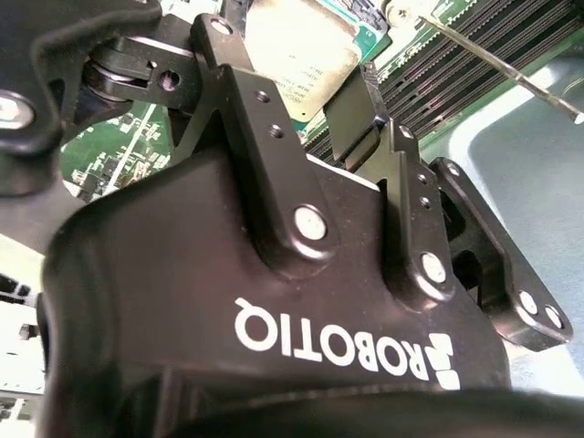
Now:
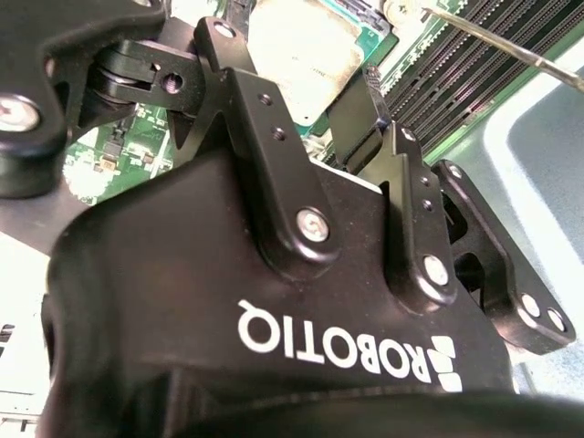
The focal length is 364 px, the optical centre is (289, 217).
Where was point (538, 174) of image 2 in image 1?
[493, 181]
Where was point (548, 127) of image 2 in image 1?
[505, 142]
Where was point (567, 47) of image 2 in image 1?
[527, 77]
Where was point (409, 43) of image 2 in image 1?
[400, 46]
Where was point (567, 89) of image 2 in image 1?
[523, 112]
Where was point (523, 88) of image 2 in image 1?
[488, 105]
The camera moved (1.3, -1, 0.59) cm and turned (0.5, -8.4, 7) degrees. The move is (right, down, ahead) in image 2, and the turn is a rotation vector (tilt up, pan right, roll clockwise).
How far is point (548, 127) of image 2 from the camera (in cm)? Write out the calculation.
In image 1: (505, 142)
Lens distortion: small
Without the rotation = (505, 142) rotated by (-0.5, 8.4, -7) degrees = (572, 106)
Disparity in x = 572 - 548 = 24 px
Pixels from centre = 572 - 289 = 283 px
Depth = (focal length * move right - pixels from centre * move ahead) / disparity = (364 * 1.3 - 283 * 0.59) / 24 = (473.2 - 166.97) / 24 = 306.23 / 24 = 12.8 cm
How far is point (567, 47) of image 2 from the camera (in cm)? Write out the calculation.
In image 1: (527, 77)
Lens distortion: small
Without the rotation = (527, 77) rotated by (-0.5, 8.4, -7) degrees = (589, 30)
Disparity in x = 589 - 567 = 22 px
Pixels from centre = 589 - 289 = 300 px
Depth = (focal length * move right - pixels from centre * move ahead) / disparity = (364 * 1.3 - 300 * 0.59) / 22 = (473.2 - 177) / 22 = 296.2 / 22 = 13.5 cm
